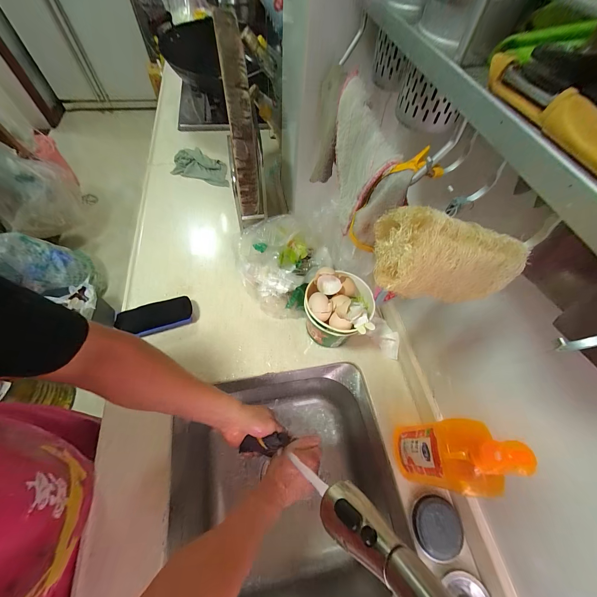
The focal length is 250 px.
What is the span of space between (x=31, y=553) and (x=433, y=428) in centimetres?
46.0

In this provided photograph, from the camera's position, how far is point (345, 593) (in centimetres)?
45.3

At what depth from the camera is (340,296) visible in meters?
0.483

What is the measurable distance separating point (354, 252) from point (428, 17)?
0.369m

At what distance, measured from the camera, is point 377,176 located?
0.254m

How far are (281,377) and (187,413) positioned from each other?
0.204 m

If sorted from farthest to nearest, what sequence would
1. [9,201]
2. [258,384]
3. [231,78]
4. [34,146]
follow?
[34,146], [9,201], [258,384], [231,78]

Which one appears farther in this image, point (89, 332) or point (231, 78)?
point (231, 78)

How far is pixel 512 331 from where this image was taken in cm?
31.2

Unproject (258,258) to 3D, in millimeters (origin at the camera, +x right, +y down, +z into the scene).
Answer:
(-93, -94, 583)

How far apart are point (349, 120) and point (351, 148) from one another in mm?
35

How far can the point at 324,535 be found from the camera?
55.9 cm

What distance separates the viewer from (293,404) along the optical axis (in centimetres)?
69.1

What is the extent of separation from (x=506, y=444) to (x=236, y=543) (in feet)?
1.113

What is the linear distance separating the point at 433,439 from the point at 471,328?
16.7 centimetres

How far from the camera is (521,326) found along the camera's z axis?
303mm

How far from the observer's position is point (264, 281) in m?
0.544

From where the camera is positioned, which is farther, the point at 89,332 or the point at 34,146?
the point at 34,146

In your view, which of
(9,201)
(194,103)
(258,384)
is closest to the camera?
(258,384)

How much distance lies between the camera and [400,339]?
54.3 centimetres

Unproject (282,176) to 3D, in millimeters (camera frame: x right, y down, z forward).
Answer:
(-53, -407, 840)

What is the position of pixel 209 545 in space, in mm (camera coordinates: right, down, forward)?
(-108, 300, 306)

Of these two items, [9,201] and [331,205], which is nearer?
[331,205]
